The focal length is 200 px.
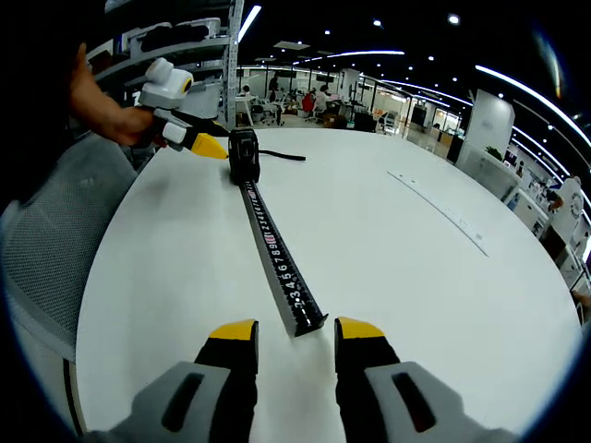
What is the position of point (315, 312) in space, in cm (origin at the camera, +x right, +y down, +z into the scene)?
(1.2, 6.4, 13.9)

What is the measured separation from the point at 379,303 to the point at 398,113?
6.561m

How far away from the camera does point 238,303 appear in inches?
6.02

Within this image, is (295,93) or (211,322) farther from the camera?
(295,93)

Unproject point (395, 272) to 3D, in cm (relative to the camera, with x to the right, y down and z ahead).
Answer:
(10.5, 4.9, 19.2)

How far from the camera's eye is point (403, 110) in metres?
4.901

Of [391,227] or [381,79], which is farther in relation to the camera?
[381,79]

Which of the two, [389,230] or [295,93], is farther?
[295,93]

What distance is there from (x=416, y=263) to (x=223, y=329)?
0.708 feet

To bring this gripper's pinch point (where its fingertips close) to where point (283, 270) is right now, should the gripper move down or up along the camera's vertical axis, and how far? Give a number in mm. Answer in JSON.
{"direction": "up", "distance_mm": 24}

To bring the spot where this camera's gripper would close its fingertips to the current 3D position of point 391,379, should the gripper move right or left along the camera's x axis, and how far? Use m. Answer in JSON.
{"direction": "right", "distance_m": 0.029}

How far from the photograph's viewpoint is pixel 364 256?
20.8 cm

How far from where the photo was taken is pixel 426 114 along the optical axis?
14.816ft

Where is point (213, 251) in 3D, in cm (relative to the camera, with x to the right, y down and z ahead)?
(-9.1, 2.5, 19.4)

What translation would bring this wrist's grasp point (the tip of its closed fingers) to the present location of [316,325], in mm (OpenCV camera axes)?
(9, 11, 8)

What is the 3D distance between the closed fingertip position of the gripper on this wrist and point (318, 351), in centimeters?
3.3

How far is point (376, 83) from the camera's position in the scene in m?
4.749

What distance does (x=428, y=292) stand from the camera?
0.172 meters

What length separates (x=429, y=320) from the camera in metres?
0.145

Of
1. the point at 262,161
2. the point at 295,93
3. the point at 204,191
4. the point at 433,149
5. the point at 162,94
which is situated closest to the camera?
the point at 162,94

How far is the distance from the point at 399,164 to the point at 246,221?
18.25 inches

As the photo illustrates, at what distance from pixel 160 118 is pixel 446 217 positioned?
0.501 m

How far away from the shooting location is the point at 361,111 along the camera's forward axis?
167.84 inches

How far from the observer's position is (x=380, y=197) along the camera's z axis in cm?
31.9

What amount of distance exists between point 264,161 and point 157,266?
303 millimetres

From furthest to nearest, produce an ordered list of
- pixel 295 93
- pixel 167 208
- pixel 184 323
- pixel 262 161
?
pixel 295 93, pixel 262 161, pixel 167 208, pixel 184 323

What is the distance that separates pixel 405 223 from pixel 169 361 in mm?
327
